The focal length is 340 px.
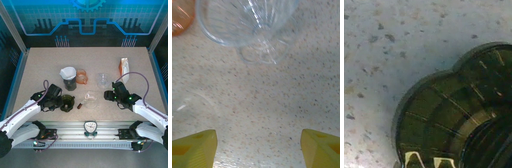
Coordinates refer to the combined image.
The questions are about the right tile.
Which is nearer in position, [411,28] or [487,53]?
[487,53]

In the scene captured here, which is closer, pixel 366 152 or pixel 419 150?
pixel 419 150

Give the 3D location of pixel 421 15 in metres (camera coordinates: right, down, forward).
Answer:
(-0.002, -0.031, 0.156)

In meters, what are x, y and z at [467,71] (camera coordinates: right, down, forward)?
(0.016, -0.005, 0.135)

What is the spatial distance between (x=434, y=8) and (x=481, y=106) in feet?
0.169

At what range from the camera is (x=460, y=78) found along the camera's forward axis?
0.136m

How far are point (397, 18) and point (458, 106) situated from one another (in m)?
0.050

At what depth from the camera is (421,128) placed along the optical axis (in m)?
0.136

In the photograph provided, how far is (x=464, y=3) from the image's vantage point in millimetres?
159

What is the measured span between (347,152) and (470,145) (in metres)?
0.060

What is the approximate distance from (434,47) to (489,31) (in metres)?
0.028

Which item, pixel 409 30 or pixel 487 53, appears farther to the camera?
pixel 409 30

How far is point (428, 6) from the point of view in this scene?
15.6cm

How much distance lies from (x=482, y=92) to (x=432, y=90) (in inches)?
0.83

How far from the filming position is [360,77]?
0.155 m

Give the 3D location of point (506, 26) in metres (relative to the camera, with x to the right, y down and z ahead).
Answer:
(0.039, -0.028, 0.165)

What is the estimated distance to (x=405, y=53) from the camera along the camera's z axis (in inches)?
6.19

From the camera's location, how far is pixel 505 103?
13.8cm

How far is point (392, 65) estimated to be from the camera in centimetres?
15.7

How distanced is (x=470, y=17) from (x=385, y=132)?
6.8 cm

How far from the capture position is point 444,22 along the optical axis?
0.521ft
